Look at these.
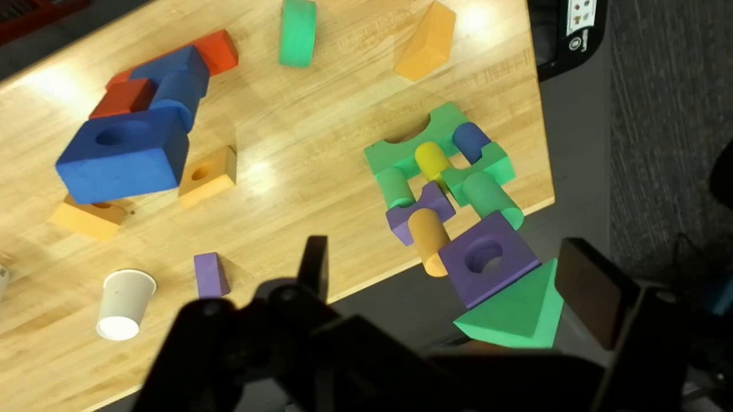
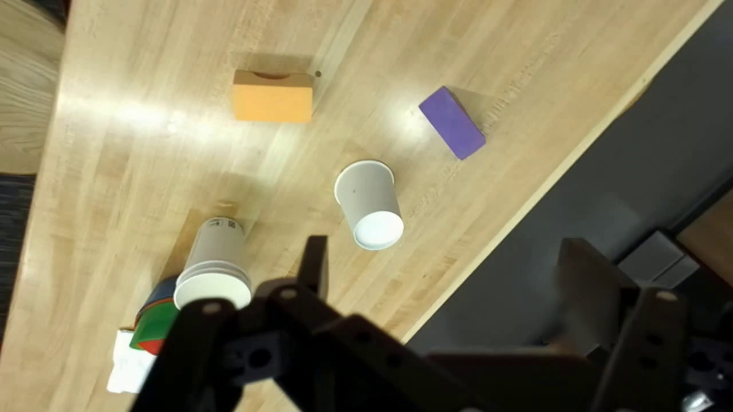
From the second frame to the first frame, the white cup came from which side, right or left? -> right
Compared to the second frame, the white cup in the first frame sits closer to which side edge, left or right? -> left
